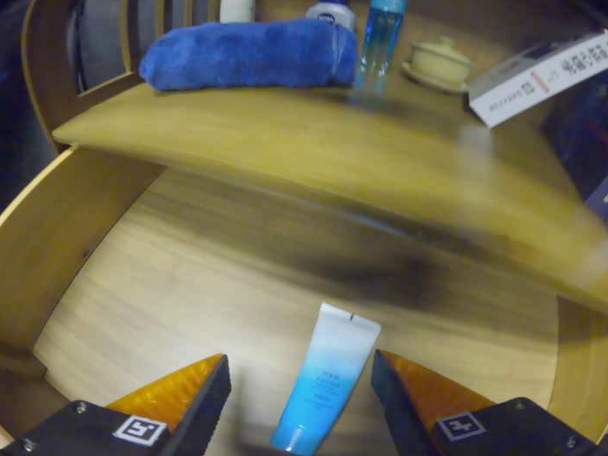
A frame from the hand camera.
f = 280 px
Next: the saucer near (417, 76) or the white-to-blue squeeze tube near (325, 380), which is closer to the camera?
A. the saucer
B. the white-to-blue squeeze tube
B
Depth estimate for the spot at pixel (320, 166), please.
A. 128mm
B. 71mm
A
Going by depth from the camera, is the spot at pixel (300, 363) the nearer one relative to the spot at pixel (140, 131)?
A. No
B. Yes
A
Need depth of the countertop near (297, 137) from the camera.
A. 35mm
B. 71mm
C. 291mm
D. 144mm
D
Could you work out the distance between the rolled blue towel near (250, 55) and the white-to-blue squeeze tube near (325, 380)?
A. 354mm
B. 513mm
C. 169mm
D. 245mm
D
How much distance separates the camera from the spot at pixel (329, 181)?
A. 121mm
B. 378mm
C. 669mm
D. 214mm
A
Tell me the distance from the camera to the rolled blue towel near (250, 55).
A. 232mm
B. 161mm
B
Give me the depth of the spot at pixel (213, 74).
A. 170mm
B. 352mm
A
